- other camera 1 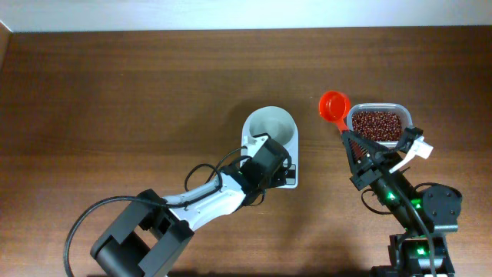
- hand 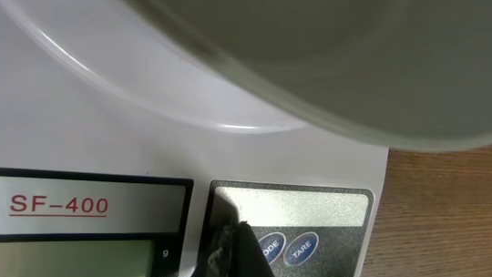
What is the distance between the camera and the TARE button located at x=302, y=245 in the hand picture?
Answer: approximately 11.1 cm
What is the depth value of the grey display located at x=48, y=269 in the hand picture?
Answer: approximately 8.0 cm
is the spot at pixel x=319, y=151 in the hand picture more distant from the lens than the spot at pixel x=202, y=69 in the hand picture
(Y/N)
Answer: Y
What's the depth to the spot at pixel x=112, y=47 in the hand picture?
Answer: approximately 7.7 cm
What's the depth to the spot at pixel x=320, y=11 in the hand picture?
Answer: approximately 9.9 cm
